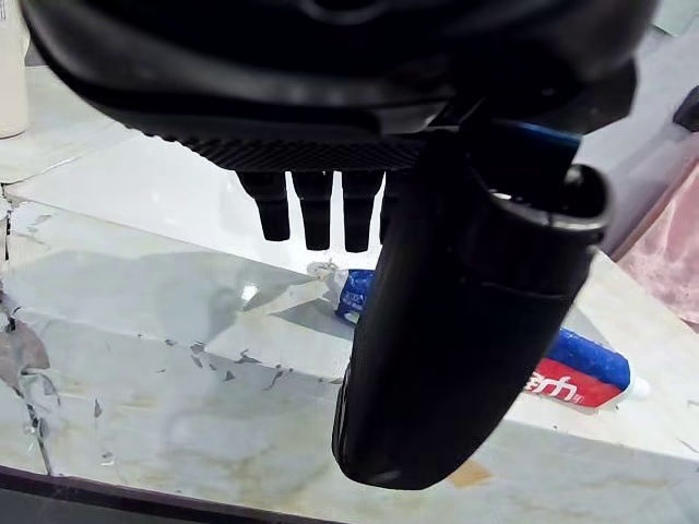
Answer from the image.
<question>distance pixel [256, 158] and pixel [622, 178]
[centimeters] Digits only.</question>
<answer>73.5</answer>
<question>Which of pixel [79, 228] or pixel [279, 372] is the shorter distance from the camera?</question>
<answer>pixel [279, 372]</answer>
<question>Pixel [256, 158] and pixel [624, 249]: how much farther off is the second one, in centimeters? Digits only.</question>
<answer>55.6</answer>
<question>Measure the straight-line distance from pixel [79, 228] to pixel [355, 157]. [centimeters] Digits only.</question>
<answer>21.0</answer>
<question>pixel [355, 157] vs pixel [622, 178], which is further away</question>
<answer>pixel [622, 178]</answer>
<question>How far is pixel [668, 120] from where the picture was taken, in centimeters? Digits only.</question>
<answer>55.2</answer>
